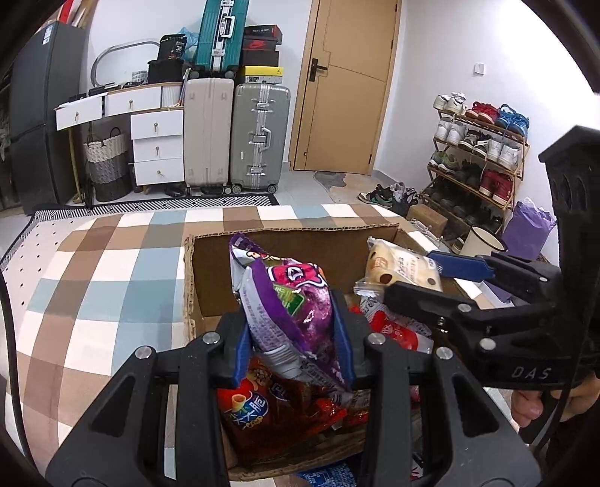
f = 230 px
Query: So how far away from us is the white enamel mug at (483, 241) in this picture, in m? A rough figure will do. Just the number.
Result: 1.09
Query: in the picture how much farther away the point at (430, 103) is than the purple snack bag at (289, 300)
Measure in m. A rough figure will do. Just the number.
Result: 1.87
Query: quick q: the point at (179, 60) farther from cam than the point at (295, 97)? Reply YES or NO.
Result: NO
Query: how far is the purple snack bag at (289, 300) from the white enamel mug at (483, 241) in real life
Measure in m. A rough figure will do. Just the number.
Result: 1.56
Query: The point at (99, 179) closer than the point at (260, 314)? Reply YES or NO.
Result: NO
